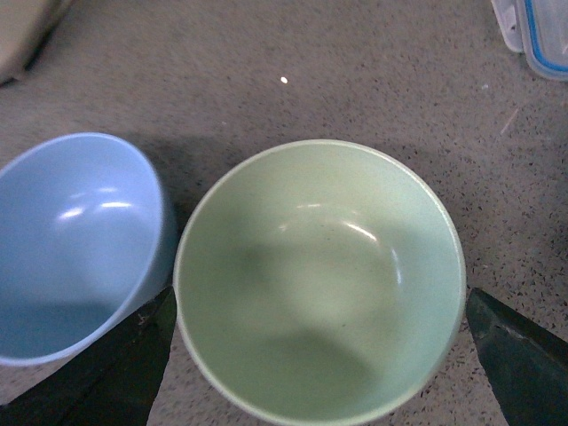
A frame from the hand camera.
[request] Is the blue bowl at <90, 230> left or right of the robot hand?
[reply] Left
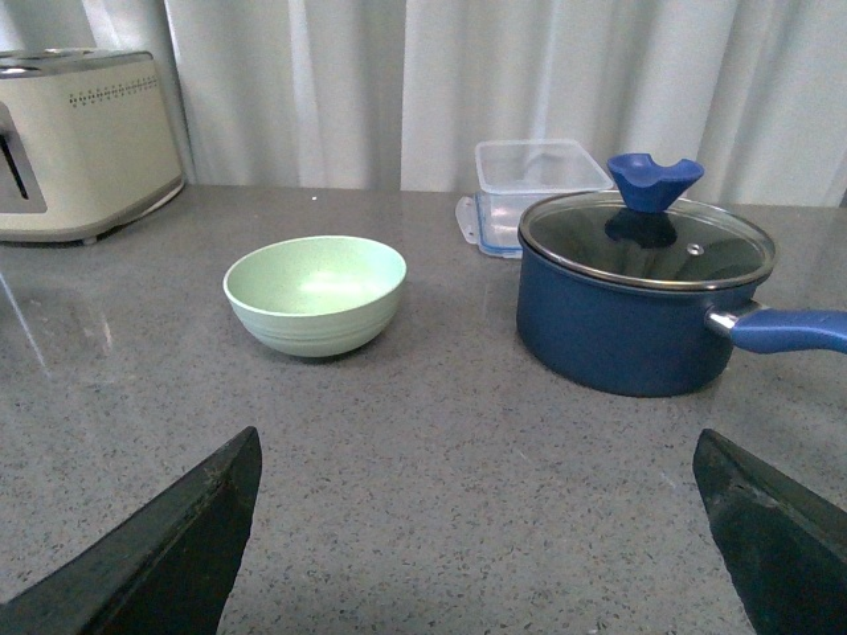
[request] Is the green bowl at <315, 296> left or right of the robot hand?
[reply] Left
